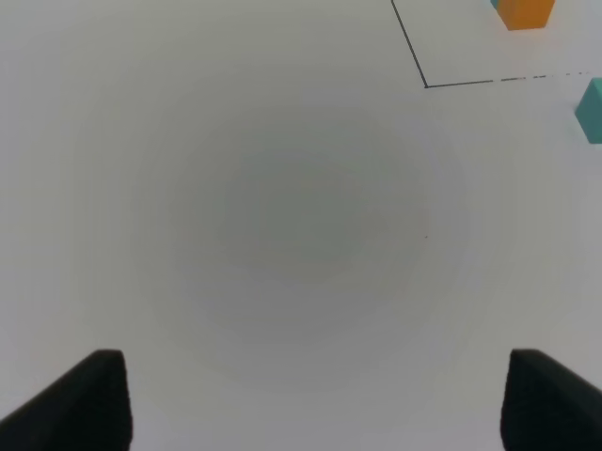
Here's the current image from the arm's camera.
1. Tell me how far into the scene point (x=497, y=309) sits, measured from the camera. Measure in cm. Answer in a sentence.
Point (x=497, y=309) sits 39.4 centimeters from the camera.
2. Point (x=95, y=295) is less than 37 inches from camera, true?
Yes
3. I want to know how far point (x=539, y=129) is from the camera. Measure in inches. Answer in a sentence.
The camera is separated from point (x=539, y=129) by 19.9 inches.
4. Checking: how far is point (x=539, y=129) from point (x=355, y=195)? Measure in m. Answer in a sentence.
A straight line from point (x=539, y=129) to point (x=355, y=195) would be 0.185 meters long.
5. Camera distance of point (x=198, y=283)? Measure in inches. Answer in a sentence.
The range from the camera to point (x=198, y=283) is 15.7 inches.
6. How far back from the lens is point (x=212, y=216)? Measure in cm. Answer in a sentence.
Point (x=212, y=216) lies at roughly 43.7 centimeters from the camera.
